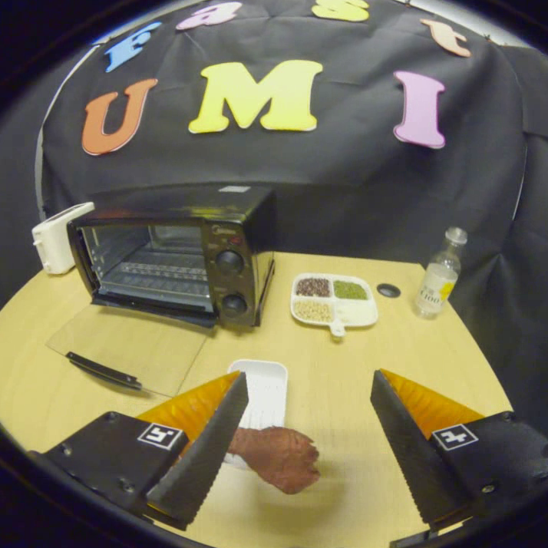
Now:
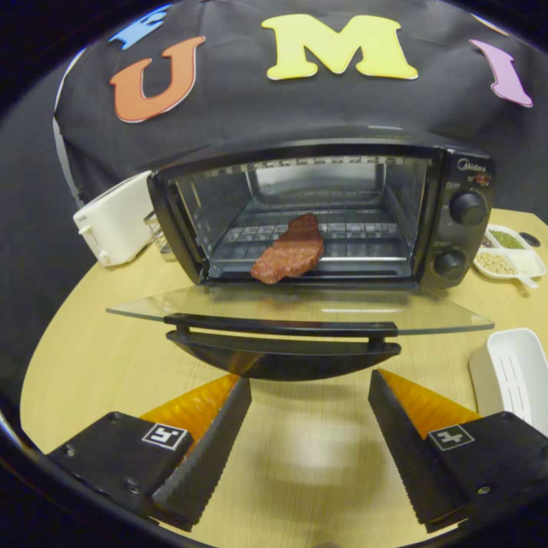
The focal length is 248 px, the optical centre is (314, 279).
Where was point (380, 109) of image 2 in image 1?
[272, 162]
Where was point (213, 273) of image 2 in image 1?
[102, 291]
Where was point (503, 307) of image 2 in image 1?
[302, 349]
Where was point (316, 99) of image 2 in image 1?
[221, 152]
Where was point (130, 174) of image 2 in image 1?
[80, 200]
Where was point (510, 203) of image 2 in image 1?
[403, 254]
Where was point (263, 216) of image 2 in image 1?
[148, 254]
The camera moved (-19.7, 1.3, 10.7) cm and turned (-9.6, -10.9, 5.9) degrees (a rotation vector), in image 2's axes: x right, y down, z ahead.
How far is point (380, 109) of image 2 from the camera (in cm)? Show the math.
Match in image 1: (272, 162)
Lens distortion: too large to triangulate
Depth: about 42.2 cm
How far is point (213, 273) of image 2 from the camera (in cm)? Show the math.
Match in image 1: (102, 291)
Lens distortion: too large to triangulate
Depth: about 29.5 cm
